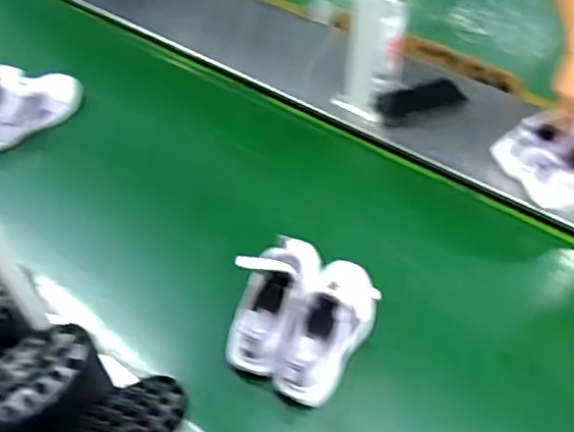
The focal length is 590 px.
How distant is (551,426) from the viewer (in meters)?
1.02

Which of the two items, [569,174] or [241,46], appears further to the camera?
[241,46]

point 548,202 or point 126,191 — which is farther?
point 126,191

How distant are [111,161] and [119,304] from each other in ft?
0.97

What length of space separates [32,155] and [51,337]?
65.2 centimetres

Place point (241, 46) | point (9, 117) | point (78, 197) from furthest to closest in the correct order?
point (241, 46), point (78, 197), point (9, 117)

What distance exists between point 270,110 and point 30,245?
54.4 centimetres

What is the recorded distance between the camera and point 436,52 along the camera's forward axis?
1.62 m

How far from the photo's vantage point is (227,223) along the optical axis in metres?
1.25

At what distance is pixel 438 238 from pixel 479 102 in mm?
274

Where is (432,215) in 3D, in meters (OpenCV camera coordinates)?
(0.289, -0.001, 1.168)

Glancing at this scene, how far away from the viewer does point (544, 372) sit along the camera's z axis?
40.76 inches

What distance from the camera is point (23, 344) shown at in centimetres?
54.3

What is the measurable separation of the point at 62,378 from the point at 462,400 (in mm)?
829

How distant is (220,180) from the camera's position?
1.23 meters

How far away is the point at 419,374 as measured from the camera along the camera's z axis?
1172 millimetres

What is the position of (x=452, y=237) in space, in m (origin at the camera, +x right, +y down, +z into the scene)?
(0.324, 0.043, 1.148)

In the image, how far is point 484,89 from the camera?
1076 millimetres

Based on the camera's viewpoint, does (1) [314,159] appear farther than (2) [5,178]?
Yes

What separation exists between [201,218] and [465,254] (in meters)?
0.54

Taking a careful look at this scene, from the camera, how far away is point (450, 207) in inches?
45.18

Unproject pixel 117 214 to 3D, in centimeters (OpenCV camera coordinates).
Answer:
(-34.5, -0.3, 119.4)

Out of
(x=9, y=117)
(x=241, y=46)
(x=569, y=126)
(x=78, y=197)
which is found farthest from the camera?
(x=241, y=46)
